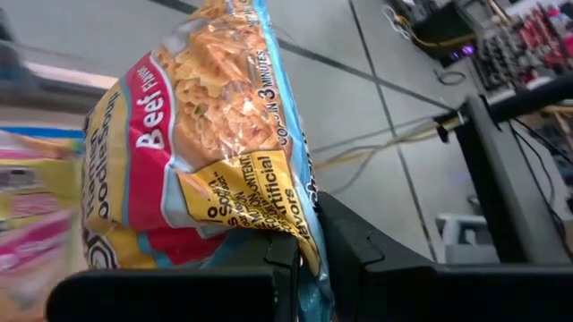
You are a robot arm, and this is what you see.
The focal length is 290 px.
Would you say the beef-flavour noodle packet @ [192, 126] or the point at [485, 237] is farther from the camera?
point at [485, 237]

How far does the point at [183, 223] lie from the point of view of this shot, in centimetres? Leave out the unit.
7.6

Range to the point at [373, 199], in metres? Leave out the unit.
2.007

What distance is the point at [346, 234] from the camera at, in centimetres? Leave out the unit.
7.5

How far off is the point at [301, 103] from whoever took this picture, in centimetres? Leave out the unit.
189.7

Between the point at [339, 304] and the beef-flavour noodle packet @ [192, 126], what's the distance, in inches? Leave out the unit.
2.6

